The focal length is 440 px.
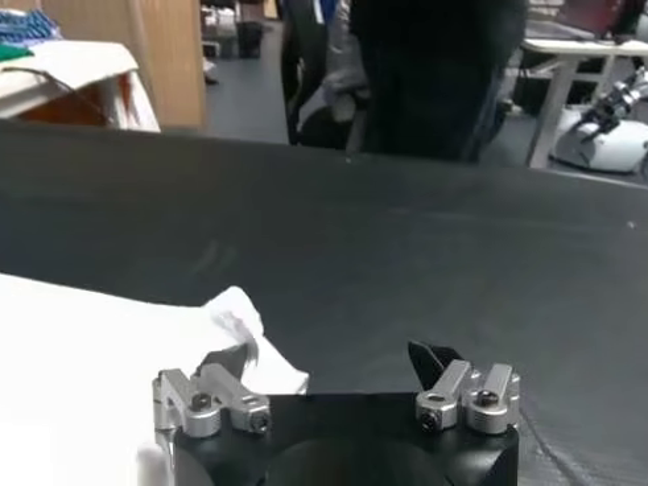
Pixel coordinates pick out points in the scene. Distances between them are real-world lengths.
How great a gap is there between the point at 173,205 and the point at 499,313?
30.0cm

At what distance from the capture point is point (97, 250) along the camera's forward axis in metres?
0.347

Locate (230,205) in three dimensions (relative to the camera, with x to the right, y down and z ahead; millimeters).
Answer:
(-90, -36, 413)

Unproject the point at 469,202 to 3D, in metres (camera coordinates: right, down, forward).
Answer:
(0.143, -0.040, 0.434)

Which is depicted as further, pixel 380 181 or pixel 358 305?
pixel 380 181

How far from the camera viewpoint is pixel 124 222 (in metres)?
0.383

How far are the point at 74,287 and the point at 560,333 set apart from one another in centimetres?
34.0

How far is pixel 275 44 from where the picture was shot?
17.400 ft

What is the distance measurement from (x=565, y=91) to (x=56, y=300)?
1533 mm

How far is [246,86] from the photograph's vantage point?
3.757 metres

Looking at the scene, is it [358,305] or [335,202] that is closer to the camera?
[358,305]

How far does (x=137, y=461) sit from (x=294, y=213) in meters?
0.241

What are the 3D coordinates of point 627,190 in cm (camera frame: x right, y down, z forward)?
(32.0, -5.5, 46.6)

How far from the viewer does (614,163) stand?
2.381 meters

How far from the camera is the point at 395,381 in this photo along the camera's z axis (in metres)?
0.253

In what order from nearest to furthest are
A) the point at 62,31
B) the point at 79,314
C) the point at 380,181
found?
the point at 79,314, the point at 380,181, the point at 62,31

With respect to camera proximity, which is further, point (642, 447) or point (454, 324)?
point (454, 324)

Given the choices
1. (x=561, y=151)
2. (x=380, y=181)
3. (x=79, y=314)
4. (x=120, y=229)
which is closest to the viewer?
(x=79, y=314)

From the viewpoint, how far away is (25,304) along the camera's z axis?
0.284 metres

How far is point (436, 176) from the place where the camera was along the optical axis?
483mm

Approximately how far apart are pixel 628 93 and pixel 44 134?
1835mm

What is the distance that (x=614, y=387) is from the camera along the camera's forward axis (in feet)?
0.837

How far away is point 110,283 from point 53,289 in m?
0.037
